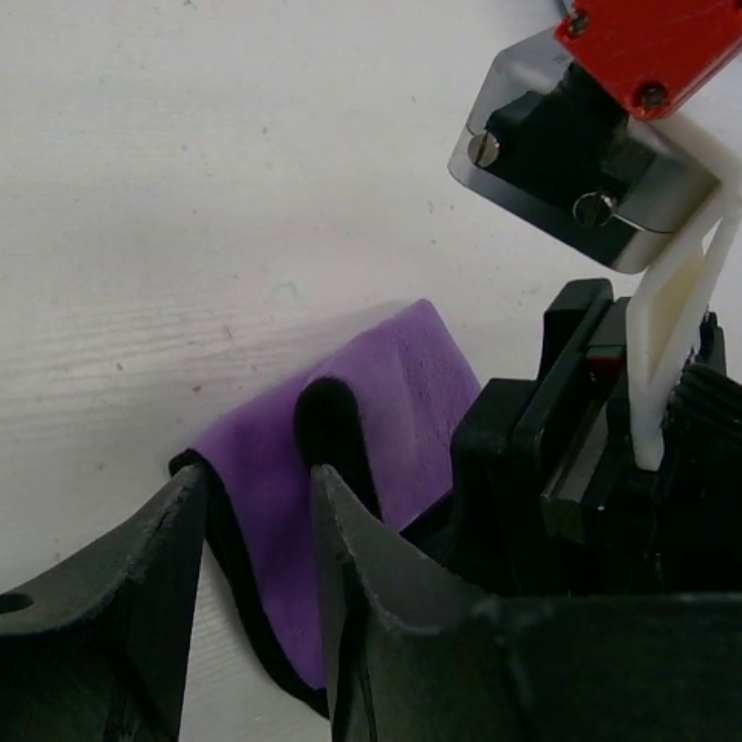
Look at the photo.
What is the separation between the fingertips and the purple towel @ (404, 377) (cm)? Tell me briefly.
About 15.3 centimetres.
